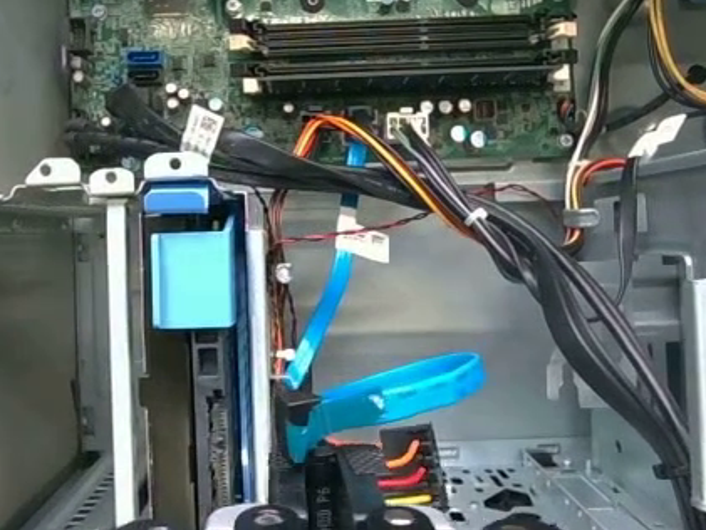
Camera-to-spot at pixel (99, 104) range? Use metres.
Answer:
0.307
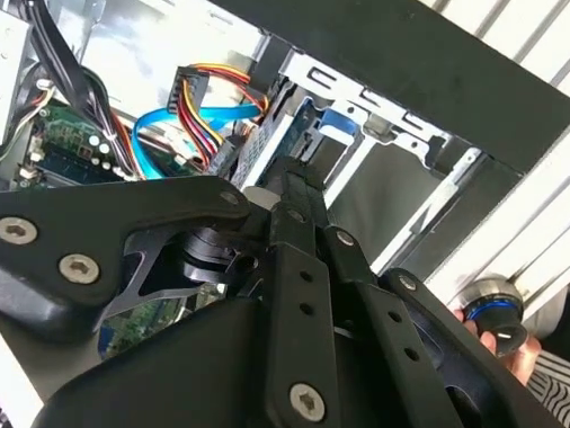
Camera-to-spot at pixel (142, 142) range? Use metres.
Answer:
0.315
